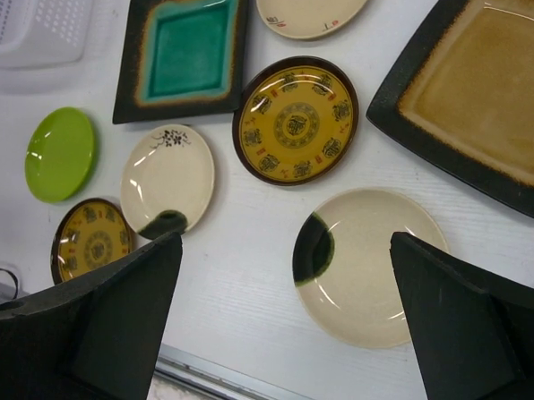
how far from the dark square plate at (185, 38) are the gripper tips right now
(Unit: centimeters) Approximately 43.0 cm
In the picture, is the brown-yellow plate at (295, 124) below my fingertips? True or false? False
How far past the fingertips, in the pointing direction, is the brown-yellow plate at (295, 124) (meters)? Approximately 0.241 m
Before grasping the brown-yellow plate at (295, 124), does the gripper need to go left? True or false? False
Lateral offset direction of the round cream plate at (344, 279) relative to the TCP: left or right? Right
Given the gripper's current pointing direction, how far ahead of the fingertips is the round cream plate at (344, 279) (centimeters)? Approximately 8.5 cm
